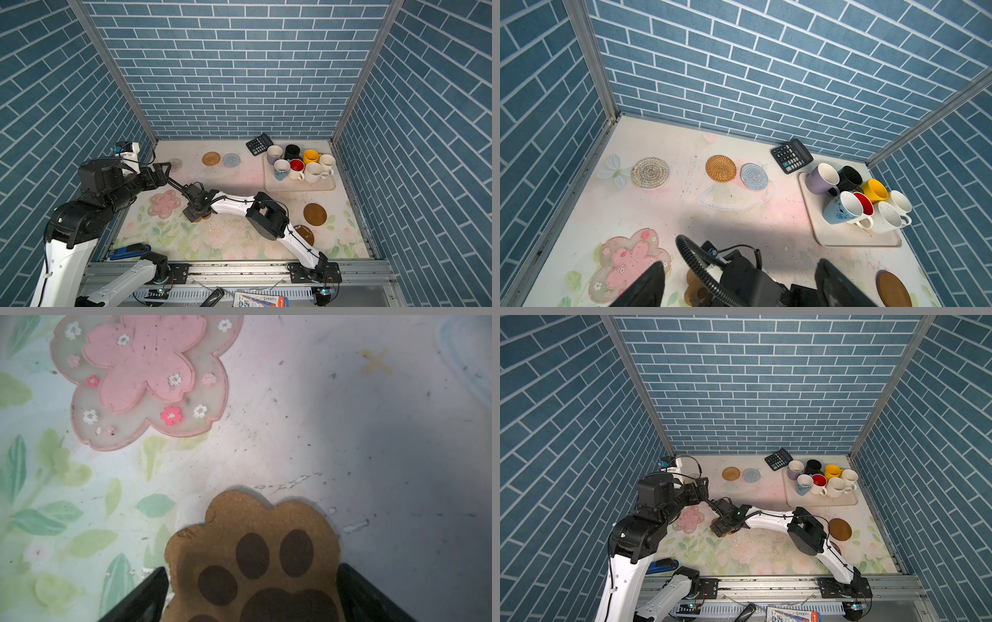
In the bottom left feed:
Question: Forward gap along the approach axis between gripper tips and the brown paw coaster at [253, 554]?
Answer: ~14 millimetres

